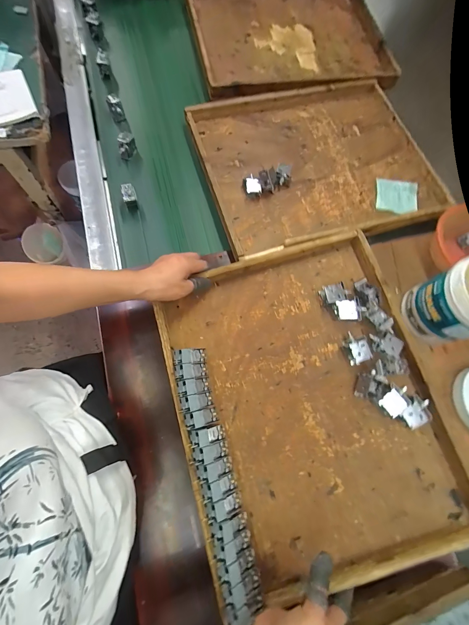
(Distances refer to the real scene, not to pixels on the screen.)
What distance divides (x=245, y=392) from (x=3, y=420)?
12.70 inches

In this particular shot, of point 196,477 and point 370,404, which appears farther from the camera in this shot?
point 370,404

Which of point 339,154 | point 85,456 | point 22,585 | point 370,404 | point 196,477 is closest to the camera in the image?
point 22,585

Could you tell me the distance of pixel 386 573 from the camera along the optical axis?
368 millimetres

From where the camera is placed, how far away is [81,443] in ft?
1.121

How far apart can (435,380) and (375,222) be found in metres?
0.312

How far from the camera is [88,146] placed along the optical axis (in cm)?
59.1

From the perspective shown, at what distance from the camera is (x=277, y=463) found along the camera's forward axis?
0.433 metres

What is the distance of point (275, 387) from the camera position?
46.2cm

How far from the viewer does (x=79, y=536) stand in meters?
0.243

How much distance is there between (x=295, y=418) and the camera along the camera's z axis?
1.468 ft

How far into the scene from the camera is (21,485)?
0.652 ft

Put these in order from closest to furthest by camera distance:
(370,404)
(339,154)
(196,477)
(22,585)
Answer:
1. (22,585)
2. (196,477)
3. (370,404)
4. (339,154)

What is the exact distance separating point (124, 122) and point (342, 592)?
0.934m

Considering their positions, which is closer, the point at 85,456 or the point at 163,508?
the point at 85,456

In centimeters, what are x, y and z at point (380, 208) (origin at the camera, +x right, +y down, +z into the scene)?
(31.2, -22.4, 59.1)

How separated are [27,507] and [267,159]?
66.6 cm

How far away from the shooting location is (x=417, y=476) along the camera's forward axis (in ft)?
1.372

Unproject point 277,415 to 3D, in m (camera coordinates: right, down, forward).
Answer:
(0.071, 0.168, 0.452)

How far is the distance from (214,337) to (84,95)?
0.625 meters

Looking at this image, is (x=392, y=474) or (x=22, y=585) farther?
(x=392, y=474)

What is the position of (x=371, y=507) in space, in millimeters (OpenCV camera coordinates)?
(203, 290, 410)

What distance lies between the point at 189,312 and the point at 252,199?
28.3cm
